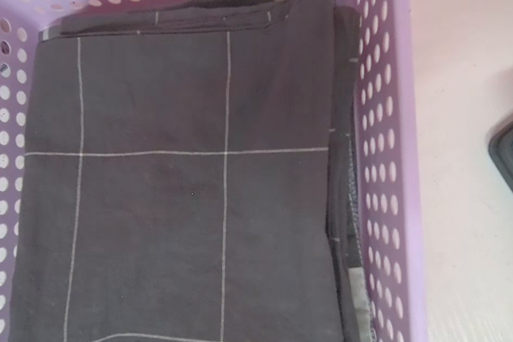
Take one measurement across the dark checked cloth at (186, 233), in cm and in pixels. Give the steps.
True size ≈ 21.1 cm
Endpoints: (21, 236), (346, 232)
Size in pixels = √((346 - 21)² + (236 - 232)²) = 325 px
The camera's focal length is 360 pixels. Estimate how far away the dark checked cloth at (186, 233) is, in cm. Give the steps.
Depth = focal length · true size / size in pixels = 360 · 21.1 / 325 = 23.4 cm
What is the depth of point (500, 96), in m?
0.23
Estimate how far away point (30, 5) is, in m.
0.25
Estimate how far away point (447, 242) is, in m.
0.23
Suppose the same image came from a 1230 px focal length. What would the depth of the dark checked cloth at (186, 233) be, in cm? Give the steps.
Depth = focal length · true size / size in pixels = 1230 · 21.1 / 325 = 79.9 cm
